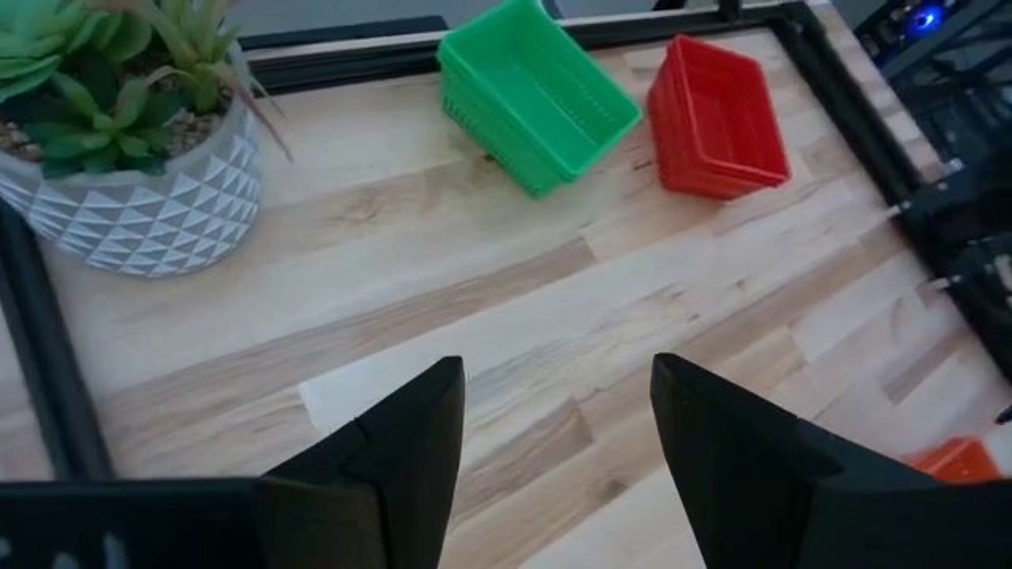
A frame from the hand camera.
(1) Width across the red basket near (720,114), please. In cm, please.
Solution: 12.8 cm
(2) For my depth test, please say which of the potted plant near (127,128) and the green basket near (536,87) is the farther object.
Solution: The green basket
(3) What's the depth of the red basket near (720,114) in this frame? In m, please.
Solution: 0.586 m
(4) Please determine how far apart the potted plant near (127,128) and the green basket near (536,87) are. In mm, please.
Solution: 357 mm
